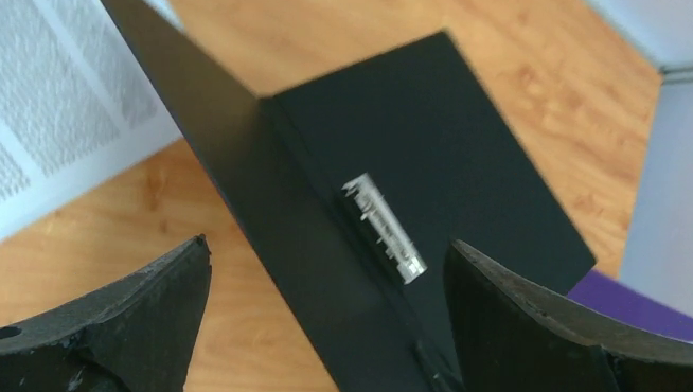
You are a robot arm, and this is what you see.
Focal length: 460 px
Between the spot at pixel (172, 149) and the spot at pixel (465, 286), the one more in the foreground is the spot at pixel (465, 286).
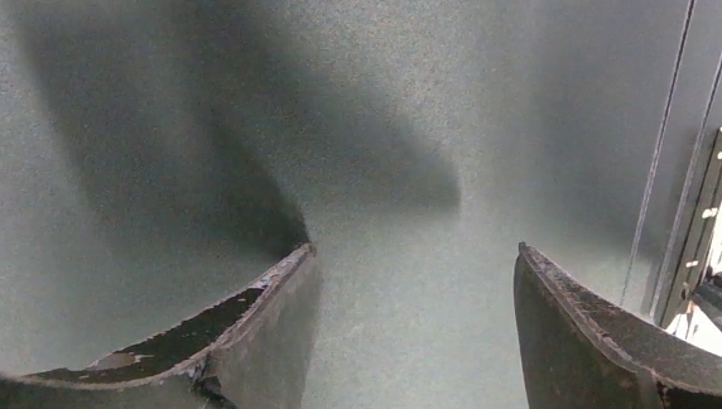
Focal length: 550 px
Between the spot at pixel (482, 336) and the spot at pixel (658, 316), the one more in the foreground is the spot at pixel (482, 336).
